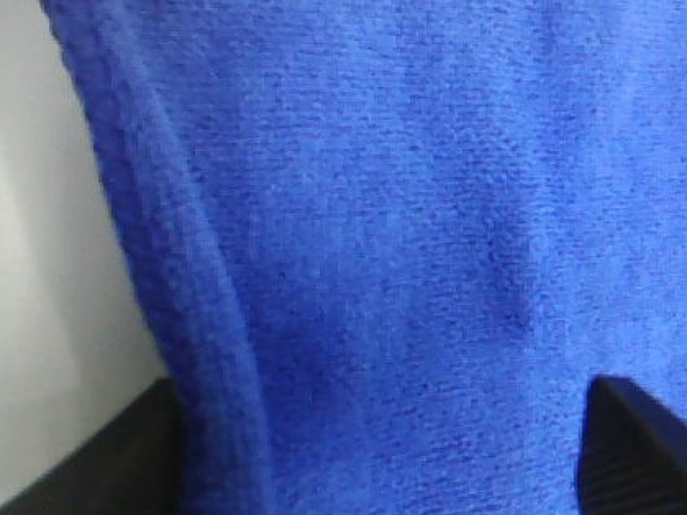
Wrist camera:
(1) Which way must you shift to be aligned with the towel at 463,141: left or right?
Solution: right
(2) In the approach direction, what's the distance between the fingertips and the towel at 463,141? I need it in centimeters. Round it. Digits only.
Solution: 3
